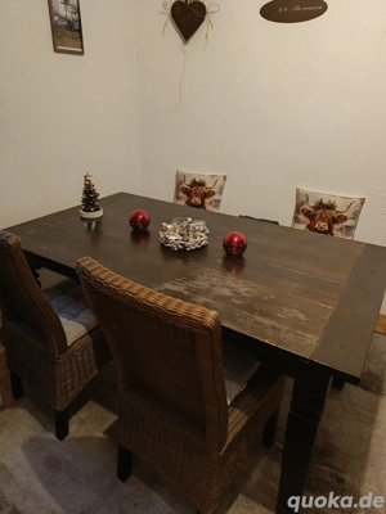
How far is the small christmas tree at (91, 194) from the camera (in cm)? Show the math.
Endpoints: (84, 175), (94, 219)
Physical span: about 24.7 cm
Span in pixels = sqrt((94 - 84)^2 + (219 - 175)^2) = 45 px
Focal length: about 360 px
Depth = focal length * physical span / span in pixels = 360 * 24.7 / 45 = 197.6 cm
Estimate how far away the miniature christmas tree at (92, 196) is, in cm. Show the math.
Endpoints: (84, 174), (94, 219)
Physical span: about 24.7 cm
Span in pixels = sqrt((94 - 84)^2 + (219 - 174)^2) = 46 px
Depth = focal length * physical span / span in pixels = 360 * 24.7 / 46 = 193.3 cm
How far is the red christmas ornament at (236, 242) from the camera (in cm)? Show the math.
Endpoints: (222, 243), (247, 243)
Physical span: about 10.8 cm
Span in pixels = 247 - 222 = 25 px
Depth = focal length * physical span / span in pixels = 360 * 10.8 / 25 = 155.5 cm
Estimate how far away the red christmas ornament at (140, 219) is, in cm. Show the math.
Endpoints: (139, 209), (139, 231)
Physical span: about 11.1 cm
Span in pixels = 231 - 209 = 22 px
Depth = focal length * physical span / span in pixels = 360 * 11.1 / 22 = 181.6 cm
